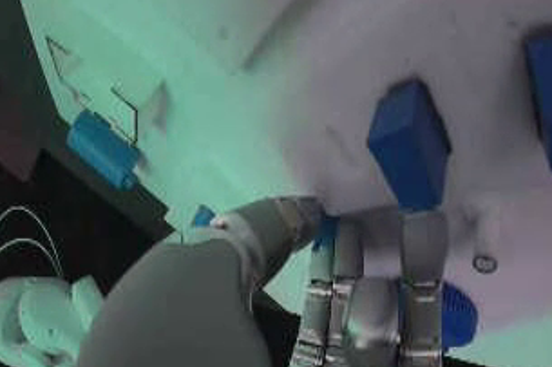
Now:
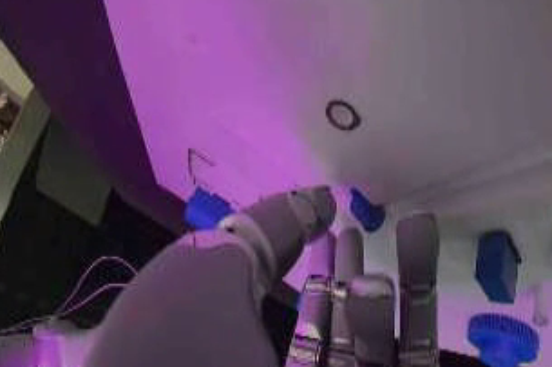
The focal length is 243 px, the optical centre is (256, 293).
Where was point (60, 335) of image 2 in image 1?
out of view
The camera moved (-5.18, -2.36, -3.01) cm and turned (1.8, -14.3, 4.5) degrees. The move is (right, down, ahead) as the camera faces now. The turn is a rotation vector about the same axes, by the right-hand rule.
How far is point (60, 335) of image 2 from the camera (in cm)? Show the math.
Same point in image 1: out of view, so can't triangulate
Depth by eye ≈ 39.1 cm
